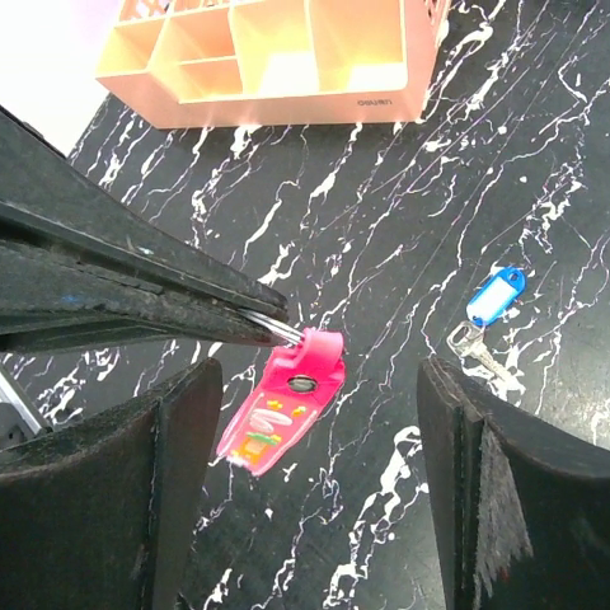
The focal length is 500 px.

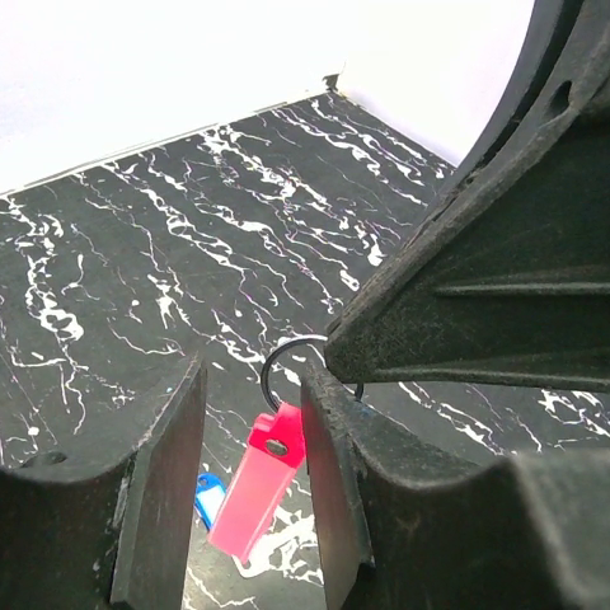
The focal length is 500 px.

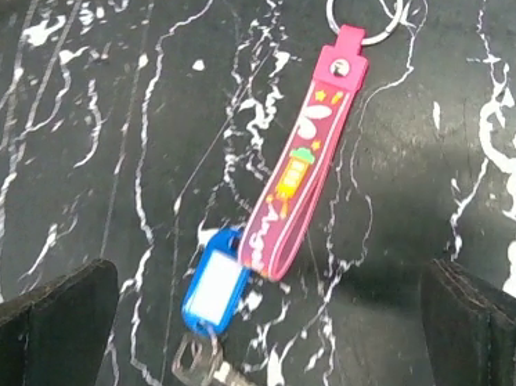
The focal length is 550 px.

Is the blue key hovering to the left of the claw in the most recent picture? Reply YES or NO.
YES.

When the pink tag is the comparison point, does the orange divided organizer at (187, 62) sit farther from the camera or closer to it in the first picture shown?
Farther.

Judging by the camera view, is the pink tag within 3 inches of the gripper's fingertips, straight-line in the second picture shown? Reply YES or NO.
YES.

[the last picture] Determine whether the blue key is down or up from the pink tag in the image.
Down.

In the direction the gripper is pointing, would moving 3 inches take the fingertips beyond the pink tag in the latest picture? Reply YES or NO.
YES.

